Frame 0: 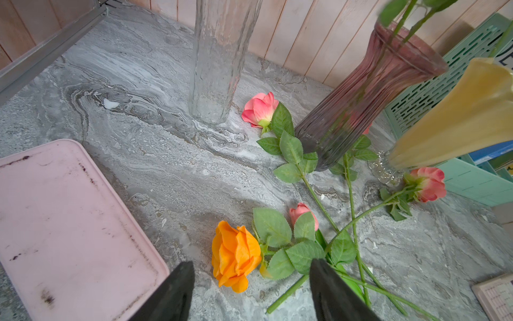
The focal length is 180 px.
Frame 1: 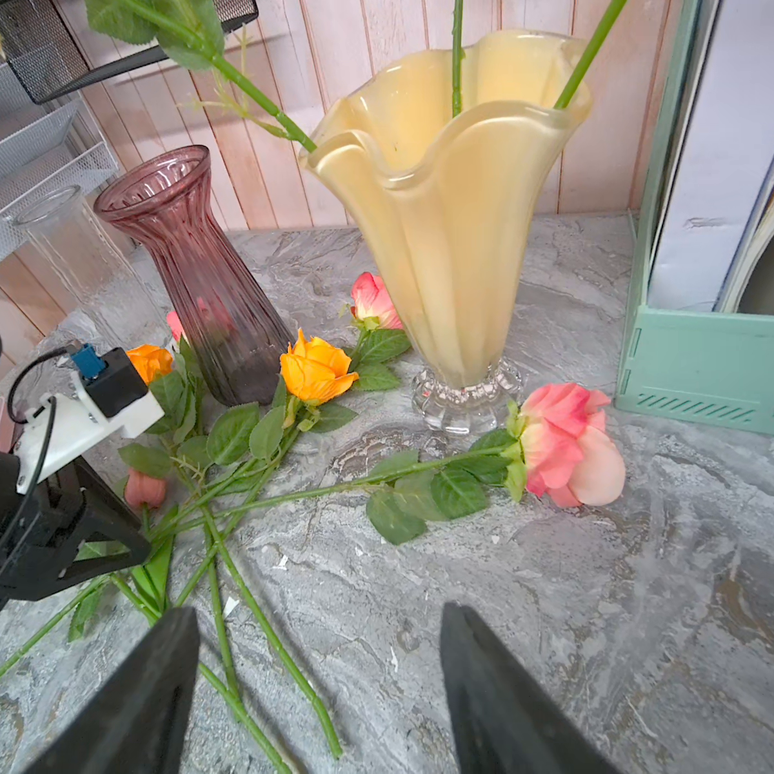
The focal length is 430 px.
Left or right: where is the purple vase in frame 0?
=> right
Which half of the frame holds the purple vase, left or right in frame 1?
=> left
